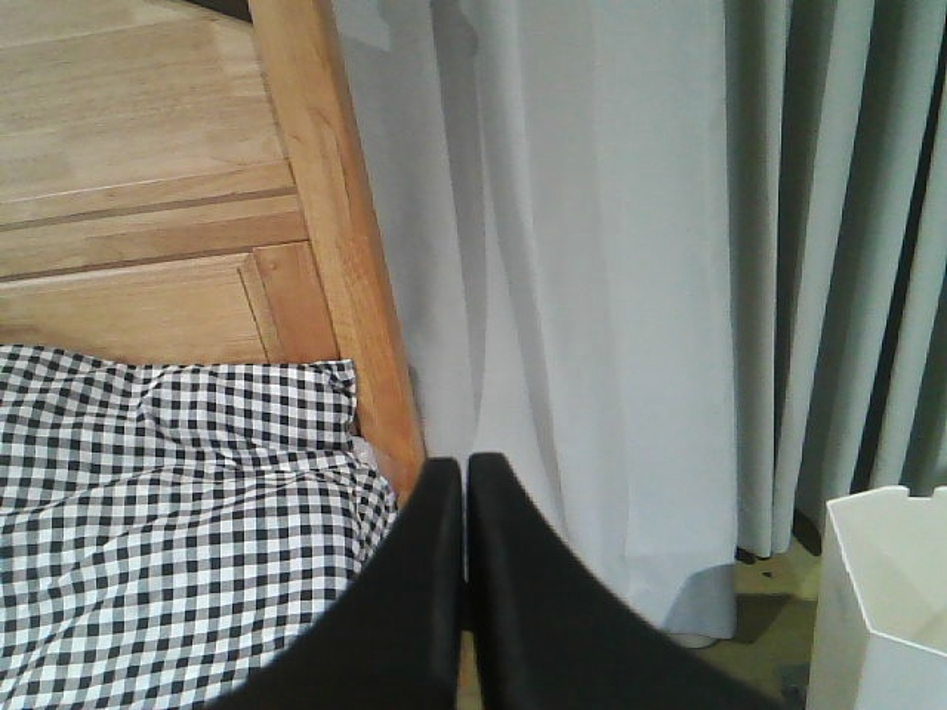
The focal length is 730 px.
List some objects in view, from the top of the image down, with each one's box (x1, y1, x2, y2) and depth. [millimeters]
- white curtain: [336, 0, 947, 638]; 863 mm
- wooden headboard: [0, 0, 423, 493]; 753 mm
- black white checkered bedsheet: [0, 346, 394, 710]; 586 mm
- white plastic bin: [806, 487, 947, 710]; 774 mm

